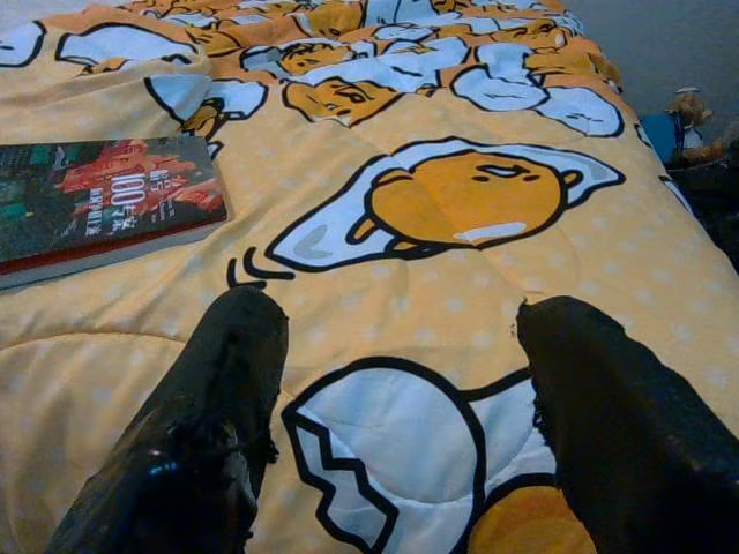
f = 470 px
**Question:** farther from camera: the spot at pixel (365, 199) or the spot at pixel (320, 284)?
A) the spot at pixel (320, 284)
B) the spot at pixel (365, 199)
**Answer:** B

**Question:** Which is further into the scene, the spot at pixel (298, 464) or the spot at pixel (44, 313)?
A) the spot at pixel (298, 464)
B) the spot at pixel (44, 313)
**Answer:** B

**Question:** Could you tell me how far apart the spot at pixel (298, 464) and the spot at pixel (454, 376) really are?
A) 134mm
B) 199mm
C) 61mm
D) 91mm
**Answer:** D

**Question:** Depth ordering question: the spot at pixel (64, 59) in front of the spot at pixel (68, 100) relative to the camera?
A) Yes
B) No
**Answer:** B

